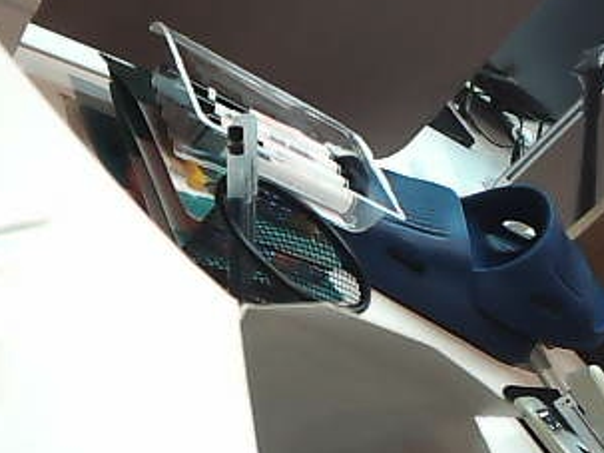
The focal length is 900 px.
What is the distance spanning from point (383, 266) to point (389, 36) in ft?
0.623

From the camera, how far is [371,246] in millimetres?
685

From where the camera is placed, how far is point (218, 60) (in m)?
0.570

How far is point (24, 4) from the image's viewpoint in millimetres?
535

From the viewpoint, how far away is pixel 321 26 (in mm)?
701

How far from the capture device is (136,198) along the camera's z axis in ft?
1.768

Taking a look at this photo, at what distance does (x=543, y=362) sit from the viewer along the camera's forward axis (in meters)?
0.812

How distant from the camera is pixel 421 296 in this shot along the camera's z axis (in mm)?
706

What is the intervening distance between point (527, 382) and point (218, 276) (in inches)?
17.34

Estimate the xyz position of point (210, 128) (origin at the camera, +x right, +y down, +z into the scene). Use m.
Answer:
(-0.050, -0.053, 0.493)

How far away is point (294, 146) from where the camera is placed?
1.938 feet

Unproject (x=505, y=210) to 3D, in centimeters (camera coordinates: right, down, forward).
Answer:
(17.2, -1.3, 77.2)

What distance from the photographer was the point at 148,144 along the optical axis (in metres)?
0.544

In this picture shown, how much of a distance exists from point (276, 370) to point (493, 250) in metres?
0.568

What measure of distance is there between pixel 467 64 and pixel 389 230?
8.31 inches

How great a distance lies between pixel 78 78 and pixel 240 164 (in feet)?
0.878

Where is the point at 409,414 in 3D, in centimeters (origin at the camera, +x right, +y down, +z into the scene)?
(2.5, 4.3, 20.5)
